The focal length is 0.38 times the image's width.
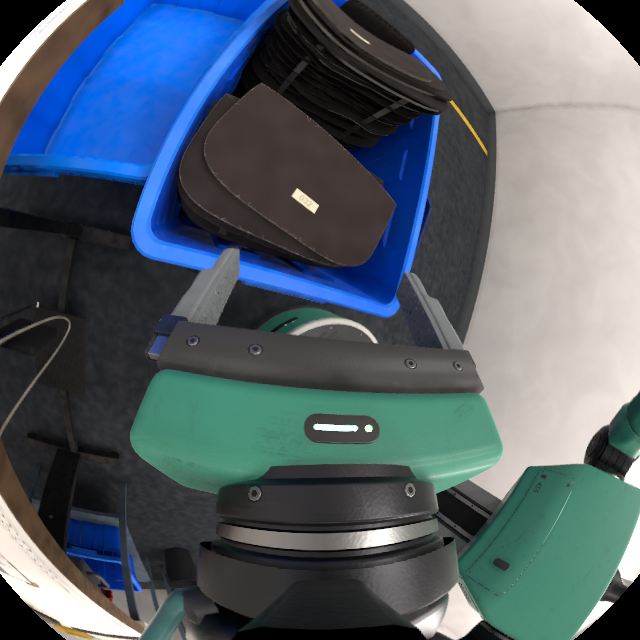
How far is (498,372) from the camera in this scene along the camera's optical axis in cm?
144.5

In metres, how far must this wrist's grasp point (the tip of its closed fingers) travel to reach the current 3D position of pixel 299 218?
0.159

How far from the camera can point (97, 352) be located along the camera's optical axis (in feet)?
2.005

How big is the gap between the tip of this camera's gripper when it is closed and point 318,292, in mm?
143

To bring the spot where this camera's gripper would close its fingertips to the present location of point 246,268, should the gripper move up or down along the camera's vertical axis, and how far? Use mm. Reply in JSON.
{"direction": "up", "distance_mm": 22}

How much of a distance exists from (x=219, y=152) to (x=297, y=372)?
271mm

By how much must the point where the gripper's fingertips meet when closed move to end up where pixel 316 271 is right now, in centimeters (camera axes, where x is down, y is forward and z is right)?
(-4.7, 23.5, -0.7)

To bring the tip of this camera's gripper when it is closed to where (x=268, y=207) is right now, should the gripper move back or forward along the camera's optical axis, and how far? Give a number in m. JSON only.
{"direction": "forward", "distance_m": 0.102}

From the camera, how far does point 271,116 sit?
0.228m

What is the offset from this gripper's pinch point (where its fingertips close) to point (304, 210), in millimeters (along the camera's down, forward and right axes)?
(-105, 127, -21)

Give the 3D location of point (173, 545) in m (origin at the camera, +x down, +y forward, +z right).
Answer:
(1.466, 0.907, -0.952)

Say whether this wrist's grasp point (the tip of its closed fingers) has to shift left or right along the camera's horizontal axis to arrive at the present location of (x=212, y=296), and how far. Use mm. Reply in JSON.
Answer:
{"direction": "left", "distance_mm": 54}

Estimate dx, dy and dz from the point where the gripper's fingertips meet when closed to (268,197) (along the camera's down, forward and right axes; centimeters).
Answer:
(-11.1, 9.9, -6.2)

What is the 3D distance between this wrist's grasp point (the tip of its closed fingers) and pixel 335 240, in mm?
179

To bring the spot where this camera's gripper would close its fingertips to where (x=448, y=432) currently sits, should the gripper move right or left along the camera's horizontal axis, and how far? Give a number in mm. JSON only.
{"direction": "right", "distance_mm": 35}

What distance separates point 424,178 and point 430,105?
0.143 m

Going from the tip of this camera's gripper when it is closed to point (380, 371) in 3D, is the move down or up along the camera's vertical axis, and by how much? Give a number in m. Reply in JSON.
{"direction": "down", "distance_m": 0.048}

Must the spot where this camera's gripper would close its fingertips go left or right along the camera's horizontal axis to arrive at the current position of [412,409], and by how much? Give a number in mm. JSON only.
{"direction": "right", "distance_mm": 25}

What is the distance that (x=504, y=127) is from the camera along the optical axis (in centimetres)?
143.0

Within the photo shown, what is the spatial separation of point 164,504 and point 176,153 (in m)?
1.474
